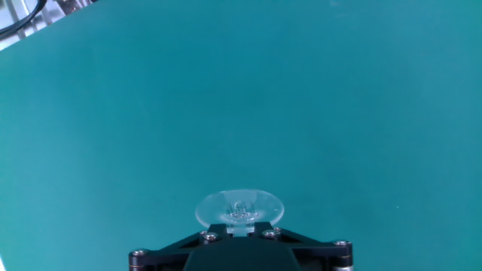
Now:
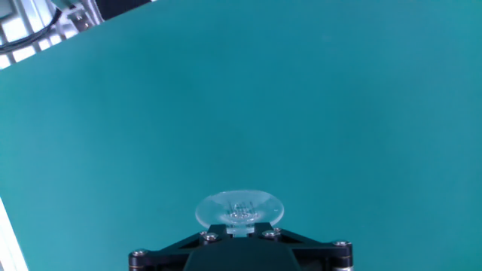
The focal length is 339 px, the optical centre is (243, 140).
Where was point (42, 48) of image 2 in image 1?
[26, 35]
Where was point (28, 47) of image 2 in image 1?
[13, 36]
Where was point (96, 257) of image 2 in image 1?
[87, 259]
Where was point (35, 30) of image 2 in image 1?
[19, 18]
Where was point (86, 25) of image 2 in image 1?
[74, 8]
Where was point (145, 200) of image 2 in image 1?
[142, 191]
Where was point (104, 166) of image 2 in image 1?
[95, 156]
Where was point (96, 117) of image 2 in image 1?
[86, 104]
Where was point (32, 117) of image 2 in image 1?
[16, 108]
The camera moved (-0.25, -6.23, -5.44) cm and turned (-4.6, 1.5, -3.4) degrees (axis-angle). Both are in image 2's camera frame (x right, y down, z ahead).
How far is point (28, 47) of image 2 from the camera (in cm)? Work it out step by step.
Same point in image 1: (13, 36)
Lens distortion: small
With the camera's turn undone = (13, 36) rotated by (4.6, -1.5, 3.4) degrees = (0, -11)
Parallax in y = -11 - 47 = -58 px
Pixels from centre = -11 - 140 = -151 px
Depth = (focal length * move down - pixels from centre * move ahead) / parallax = (339 * (-6.23) - (-151) * (-5.44)) / (-58) = (-2111.97 - 821.44) / (-58) = -2933.41 / (-58) = 50.6 cm
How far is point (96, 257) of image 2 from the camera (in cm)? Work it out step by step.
Same point in image 1: (87, 259)
Lens distortion: small
With the camera's turn undone = (87, 259) rotated by (4.6, -1.5, 3.4) degrees = (74, 221)
Parallax in y = 221 - 257 = -36 px
Pixels from centre = 221 - 140 = 81 px
Depth = (focal length * move down - pixels from centre * move ahead) / parallax = (339 * (-6.23) - 81 * (-5.44)) / (-36) = (-2111.97 - (-440.64)) / (-36) = -1671.33 / (-36) = 46.4 cm
